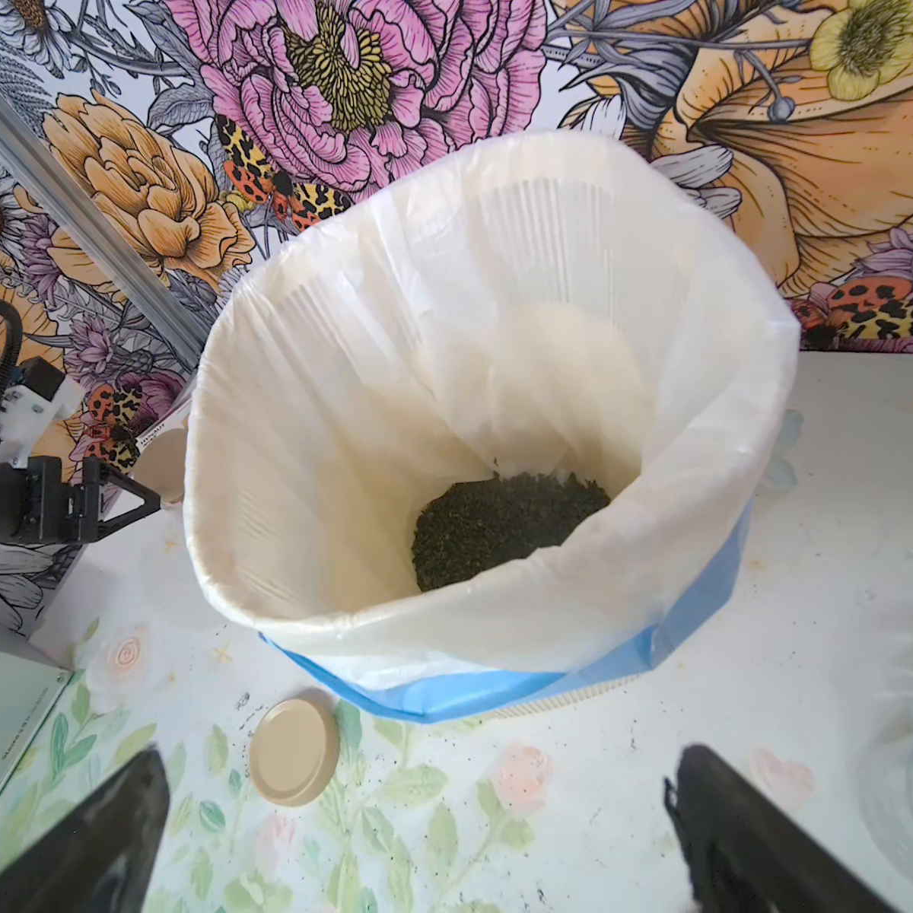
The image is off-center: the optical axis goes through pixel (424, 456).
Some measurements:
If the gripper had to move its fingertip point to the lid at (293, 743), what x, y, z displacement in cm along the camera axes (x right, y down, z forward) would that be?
(-11.3, 17.0, 35.9)

